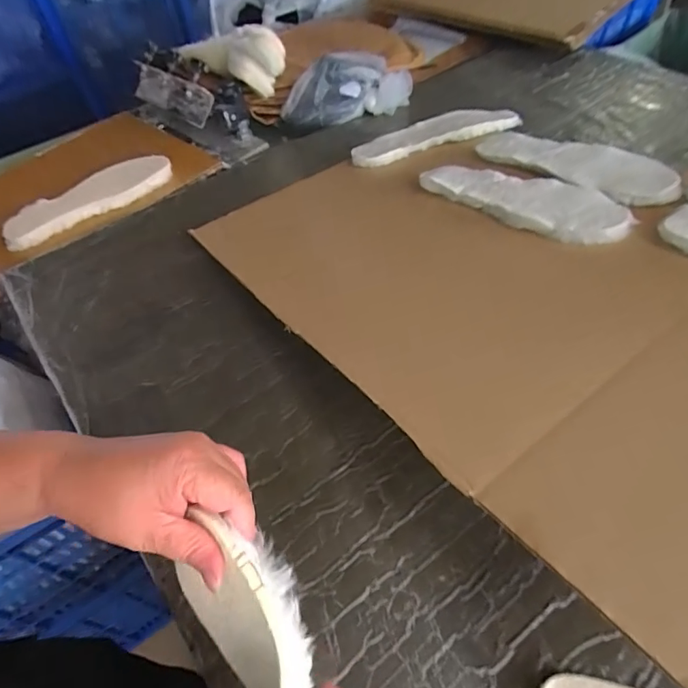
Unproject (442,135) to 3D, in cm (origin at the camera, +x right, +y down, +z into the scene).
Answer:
(15.9, -33.8, 76.0)

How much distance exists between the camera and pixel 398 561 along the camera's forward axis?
16.35 inches

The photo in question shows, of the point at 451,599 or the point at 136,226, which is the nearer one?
the point at 451,599

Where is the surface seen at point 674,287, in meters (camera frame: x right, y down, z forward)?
(0.322, -0.055, 0.455)

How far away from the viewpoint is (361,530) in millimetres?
434

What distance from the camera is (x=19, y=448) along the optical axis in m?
0.285

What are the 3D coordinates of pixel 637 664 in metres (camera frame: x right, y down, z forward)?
(0.226, 0.247, 0.356)

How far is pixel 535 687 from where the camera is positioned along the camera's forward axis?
349mm

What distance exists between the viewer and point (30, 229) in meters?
0.740

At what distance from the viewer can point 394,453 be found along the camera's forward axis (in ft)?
1.579

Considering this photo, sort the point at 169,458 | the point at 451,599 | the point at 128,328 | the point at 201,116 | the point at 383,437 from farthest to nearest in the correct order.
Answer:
1. the point at 201,116
2. the point at 128,328
3. the point at 383,437
4. the point at 451,599
5. the point at 169,458

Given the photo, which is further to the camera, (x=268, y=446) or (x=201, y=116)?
(x=201, y=116)

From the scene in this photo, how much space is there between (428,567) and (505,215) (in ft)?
1.337

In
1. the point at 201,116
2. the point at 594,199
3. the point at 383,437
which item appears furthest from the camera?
the point at 201,116

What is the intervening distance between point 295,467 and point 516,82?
915 millimetres

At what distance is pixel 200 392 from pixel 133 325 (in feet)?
0.498

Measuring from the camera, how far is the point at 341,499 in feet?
1.486

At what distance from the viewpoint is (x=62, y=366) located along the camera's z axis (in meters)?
0.577

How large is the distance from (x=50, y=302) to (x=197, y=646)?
1.619 ft

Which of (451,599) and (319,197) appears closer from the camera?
(451,599)

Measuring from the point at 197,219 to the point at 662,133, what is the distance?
2.613 ft

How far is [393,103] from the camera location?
877 mm

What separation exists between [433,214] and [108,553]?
0.762 m
